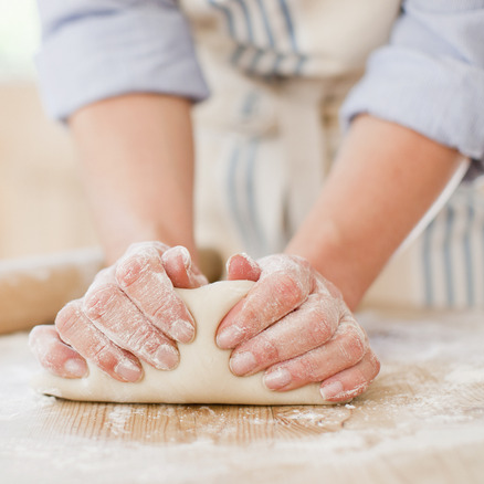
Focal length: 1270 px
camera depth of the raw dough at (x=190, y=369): 30.8 inches
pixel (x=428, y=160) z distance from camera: 36.0 inches
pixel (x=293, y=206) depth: 48.0 inches
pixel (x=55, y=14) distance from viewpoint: 40.4 inches
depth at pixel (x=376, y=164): 35.6 inches
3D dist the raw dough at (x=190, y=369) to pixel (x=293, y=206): 18.6 inches
